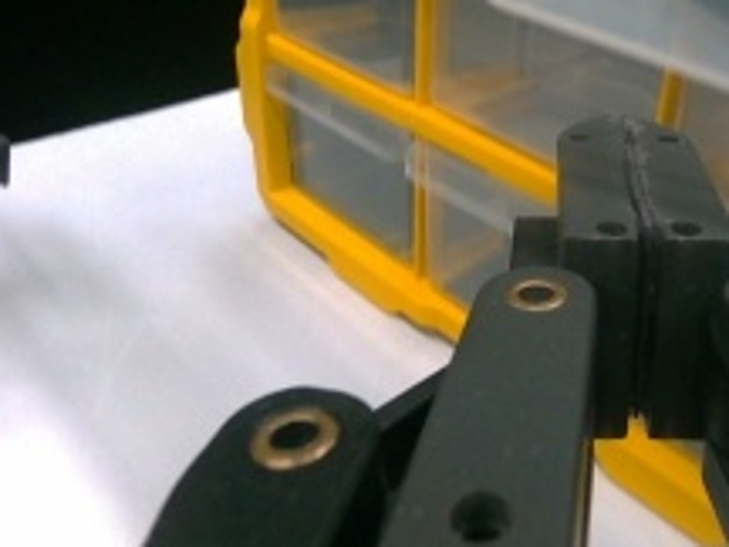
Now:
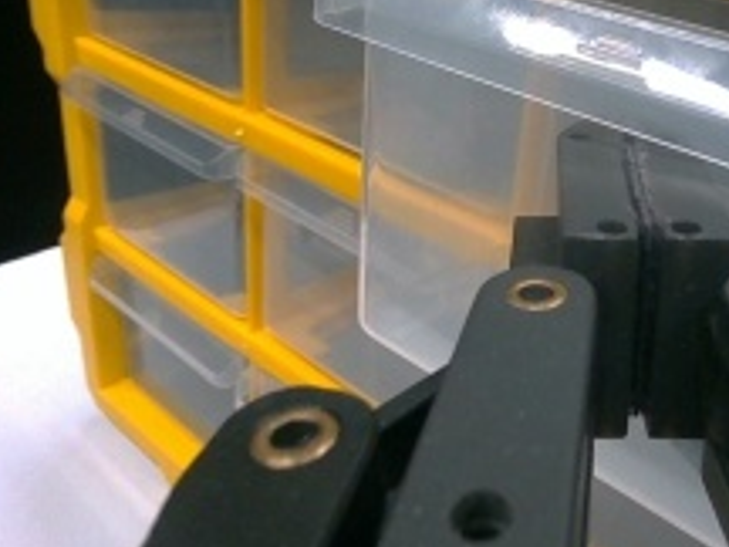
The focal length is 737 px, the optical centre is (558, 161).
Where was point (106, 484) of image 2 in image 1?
[281, 270]
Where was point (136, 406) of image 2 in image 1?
[302, 208]
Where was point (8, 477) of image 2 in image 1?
[200, 259]
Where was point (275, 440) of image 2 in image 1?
on the gripper
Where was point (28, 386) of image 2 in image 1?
[206, 196]
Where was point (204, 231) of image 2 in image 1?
[373, 17]
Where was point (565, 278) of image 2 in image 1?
on the gripper
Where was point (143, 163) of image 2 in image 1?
out of view
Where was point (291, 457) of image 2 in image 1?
on the gripper
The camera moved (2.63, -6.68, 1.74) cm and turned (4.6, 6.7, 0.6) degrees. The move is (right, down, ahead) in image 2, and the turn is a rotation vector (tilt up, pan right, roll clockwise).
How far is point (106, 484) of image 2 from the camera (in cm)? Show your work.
Match in image 1: (281, 270)
Lens distortion: small
Without the rotation = (281, 270) rotated by (-4.6, -6.7, -0.6) degrees = (174, 343)
Parallax in y = 343 - 484 = -141 px
Pixels from centre = 343 - 161 = 182 px
Depth = (focal length * move down - pixels from centre * move ahead) / parallax = (737 * (-6.68) - 182 * 1.74) / (-141) = (-4923.16 - 316.68) / (-141) = -5239.84 / (-141) = 37.2 cm
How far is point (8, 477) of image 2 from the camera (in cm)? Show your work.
Match in image 1: (200, 259)
Lens distortion: small
Without the rotation = (200, 259) rotated by (-4.6, -6.7, -0.6) degrees = (81, 334)
Parallax in y = 334 - 477 = -143 px
Pixels from centre = 334 - 161 = 173 px
Depth = (focal length * move down - pixels from centre * move ahead) / parallax = (737 * (-6.68) - 173 * 1.74) / (-143) = (-4923.16 - 301.02) / (-143) = -5224.18 / (-143) = 36.5 cm
